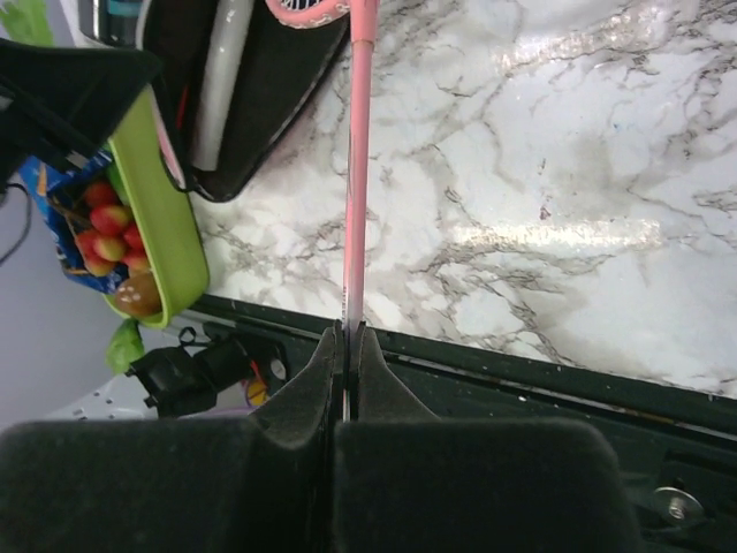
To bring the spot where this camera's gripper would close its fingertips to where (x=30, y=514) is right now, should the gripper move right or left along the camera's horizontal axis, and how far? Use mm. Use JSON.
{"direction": "left", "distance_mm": 17}

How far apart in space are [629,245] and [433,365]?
0.650 feet

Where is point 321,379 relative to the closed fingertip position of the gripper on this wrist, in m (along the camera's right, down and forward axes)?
(-0.005, 0.003, -0.049)

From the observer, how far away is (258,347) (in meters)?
0.594

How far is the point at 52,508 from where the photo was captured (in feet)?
0.099

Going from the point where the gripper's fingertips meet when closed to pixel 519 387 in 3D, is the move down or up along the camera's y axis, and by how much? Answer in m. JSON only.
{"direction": "down", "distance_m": 0.065}

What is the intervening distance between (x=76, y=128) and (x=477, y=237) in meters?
0.275

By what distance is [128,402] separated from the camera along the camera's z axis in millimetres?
495

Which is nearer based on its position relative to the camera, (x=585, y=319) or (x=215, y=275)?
(x=585, y=319)

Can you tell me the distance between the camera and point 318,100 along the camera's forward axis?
0.383 metres

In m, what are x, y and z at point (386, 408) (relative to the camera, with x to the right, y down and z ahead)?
(0.003, 0.024, 0.083)

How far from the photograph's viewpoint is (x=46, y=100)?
0.269 meters

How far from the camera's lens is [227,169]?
1.358ft

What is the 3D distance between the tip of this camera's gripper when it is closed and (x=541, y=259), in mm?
194

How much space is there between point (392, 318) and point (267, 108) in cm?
21.3

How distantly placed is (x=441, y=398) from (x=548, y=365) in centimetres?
11.5

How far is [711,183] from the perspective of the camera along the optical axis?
0.225 metres

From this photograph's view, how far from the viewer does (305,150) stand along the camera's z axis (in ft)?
1.364

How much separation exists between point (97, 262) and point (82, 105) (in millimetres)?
356

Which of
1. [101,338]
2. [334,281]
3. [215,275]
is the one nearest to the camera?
[334,281]

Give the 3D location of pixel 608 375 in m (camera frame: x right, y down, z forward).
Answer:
(0.157, 0.063, 0.296)

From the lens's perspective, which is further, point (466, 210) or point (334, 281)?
point (334, 281)

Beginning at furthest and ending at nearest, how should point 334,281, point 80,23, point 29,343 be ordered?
point 29,343
point 80,23
point 334,281

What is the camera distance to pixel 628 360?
28.4 cm

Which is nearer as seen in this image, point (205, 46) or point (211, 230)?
point (205, 46)

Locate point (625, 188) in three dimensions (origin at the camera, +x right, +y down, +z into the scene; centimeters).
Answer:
(14.2, -5.1, 25.1)

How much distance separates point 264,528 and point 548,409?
1.097 feet
